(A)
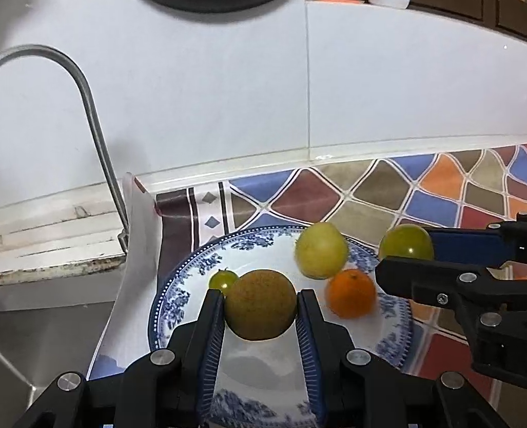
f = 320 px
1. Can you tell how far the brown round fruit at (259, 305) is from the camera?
0.106 metres, roughly.
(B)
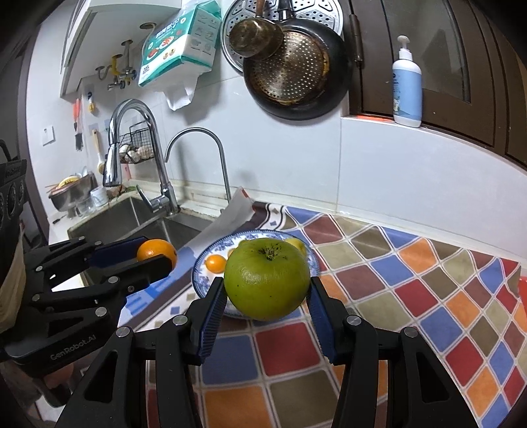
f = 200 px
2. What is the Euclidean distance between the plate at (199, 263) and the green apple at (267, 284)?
Approximately 0.291 metres.
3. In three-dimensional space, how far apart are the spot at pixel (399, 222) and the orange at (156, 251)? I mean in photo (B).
Somewhere around 0.422 metres.
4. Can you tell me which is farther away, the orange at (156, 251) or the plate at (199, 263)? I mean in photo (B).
The plate, by depth.
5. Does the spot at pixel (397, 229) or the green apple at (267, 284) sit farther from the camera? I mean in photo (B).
The spot at pixel (397, 229) is more distant.
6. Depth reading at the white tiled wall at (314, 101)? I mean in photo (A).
0.363 metres or so.
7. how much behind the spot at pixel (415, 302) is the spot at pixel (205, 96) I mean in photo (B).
By about 0.203 metres.
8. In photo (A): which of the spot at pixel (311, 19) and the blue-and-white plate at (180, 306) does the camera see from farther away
My answer is the spot at pixel (311, 19).
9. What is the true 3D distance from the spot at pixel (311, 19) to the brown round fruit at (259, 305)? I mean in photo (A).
~0.325 metres
